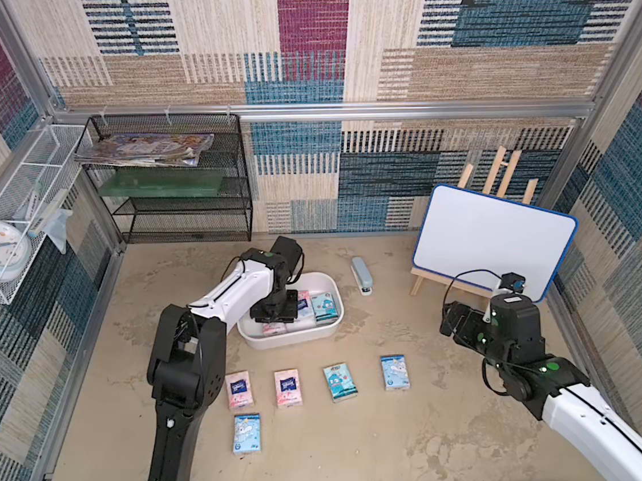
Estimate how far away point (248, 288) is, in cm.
68.3
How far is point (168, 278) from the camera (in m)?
1.149
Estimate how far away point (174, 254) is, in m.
1.192
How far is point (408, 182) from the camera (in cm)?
114.9
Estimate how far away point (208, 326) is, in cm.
58.1
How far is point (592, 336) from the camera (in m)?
1.023
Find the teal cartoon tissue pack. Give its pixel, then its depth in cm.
(340, 384), 91.6 cm
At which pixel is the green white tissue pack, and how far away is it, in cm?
(324, 305), 104.2 cm
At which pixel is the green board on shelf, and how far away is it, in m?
(124, 182), 1.005 m
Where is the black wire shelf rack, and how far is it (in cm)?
(226, 217), 121.4 cm
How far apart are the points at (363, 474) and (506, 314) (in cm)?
42.6
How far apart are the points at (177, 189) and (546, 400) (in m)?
0.792
